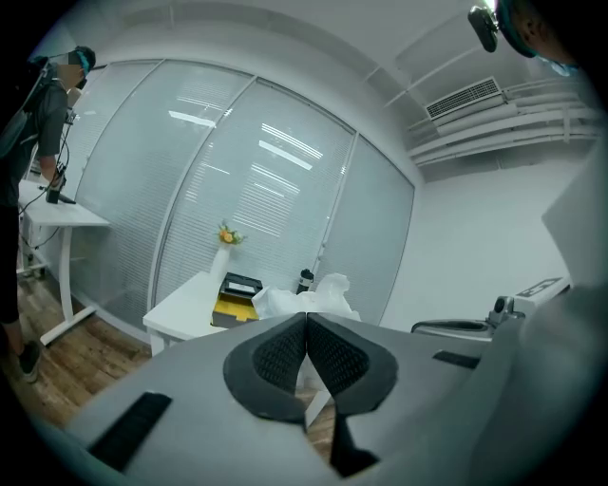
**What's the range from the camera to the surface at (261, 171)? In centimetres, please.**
About 92.2 cm.

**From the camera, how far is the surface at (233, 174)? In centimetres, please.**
About 85.1 cm.

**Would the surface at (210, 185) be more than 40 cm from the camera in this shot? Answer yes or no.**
Yes.

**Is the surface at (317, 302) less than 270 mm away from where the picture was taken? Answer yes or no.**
Yes.

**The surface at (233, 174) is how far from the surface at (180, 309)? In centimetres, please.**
About 84.4 cm.

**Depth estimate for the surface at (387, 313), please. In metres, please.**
About 1.446 m.

